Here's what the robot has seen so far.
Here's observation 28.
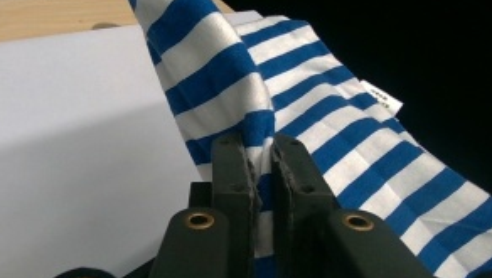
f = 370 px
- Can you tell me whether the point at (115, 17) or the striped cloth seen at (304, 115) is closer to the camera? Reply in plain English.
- Of the point at (115, 17) and the striped cloth seen at (304, 115), the one in front from the camera's view is the striped cloth seen at (304, 115).
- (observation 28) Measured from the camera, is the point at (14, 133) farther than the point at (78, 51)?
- No
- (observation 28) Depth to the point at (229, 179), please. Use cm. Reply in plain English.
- Relative to the camera, the point at (229, 179) sits at a depth of 8.5 centimetres.
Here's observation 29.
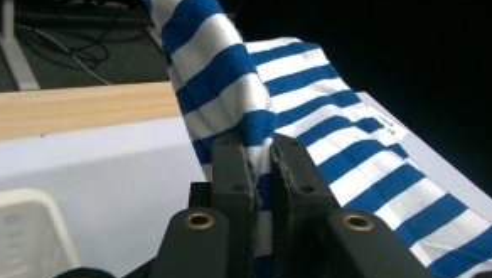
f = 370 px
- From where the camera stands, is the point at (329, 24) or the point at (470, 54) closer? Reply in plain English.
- Weighing the point at (329, 24) against the point at (470, 54) for camera distance, the nearer is the point at (470, 54).
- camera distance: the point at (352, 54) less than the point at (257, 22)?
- Yes
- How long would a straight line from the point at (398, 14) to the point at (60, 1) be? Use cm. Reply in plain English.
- A string stretched from the point at (398, 14) to the point at (60, 1) would measure 163.2 centimetres.
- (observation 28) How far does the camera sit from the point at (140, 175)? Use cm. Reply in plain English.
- The distance between the lens and the point at (140, 175) is 26.8 centimetres.
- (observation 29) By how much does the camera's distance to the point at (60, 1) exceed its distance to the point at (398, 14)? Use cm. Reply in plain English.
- The extra depth of the point at (60, 1) over the point at (398, 14) is 54.9 centimetres.
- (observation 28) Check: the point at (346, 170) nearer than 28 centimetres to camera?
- Yes
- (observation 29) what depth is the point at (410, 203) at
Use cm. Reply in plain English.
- The estimated depth of the point at (410, 203) from the camera is 16.5 centimetres.
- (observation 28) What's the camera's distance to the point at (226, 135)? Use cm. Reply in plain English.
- The distance between the lens and the point at (226, 135) is 11.7 centimetres.
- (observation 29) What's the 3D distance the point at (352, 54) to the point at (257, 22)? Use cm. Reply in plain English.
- Between the point at (352, 54) and the point at (257, 22), the distance is 51.1 centimetres.
